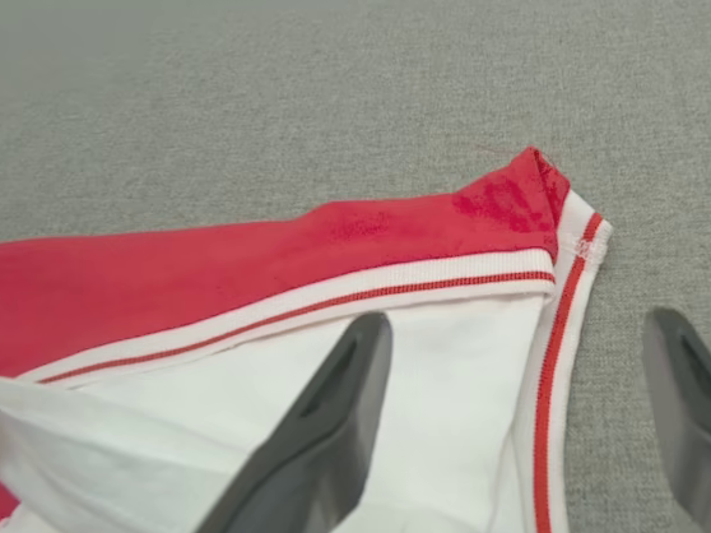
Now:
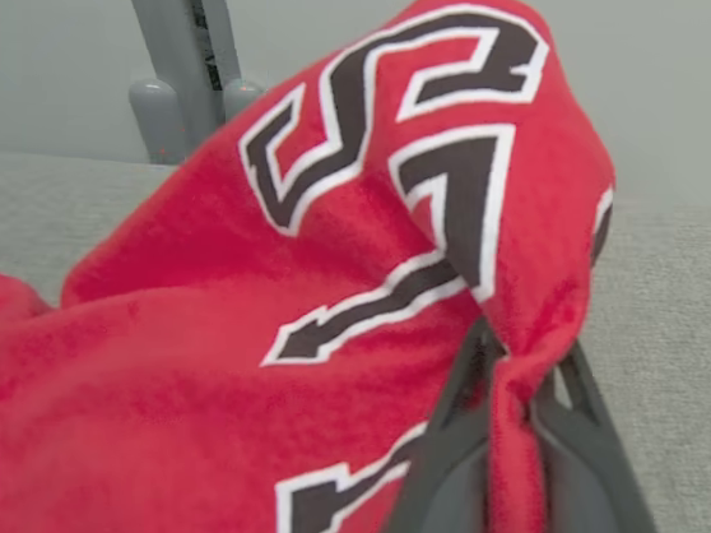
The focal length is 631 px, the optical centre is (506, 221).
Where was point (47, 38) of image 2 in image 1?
out of view
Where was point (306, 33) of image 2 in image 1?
out of view
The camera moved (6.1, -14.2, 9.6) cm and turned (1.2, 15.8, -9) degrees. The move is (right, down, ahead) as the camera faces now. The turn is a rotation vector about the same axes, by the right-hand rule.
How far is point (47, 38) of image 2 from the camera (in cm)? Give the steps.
Match in image 1: out of view, so can't triangulate
Depth ≈ 48.2 cm
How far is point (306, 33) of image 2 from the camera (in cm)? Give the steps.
Match in image 1: out of view, so can't triangulate
Depth ≈ 49.9 cm
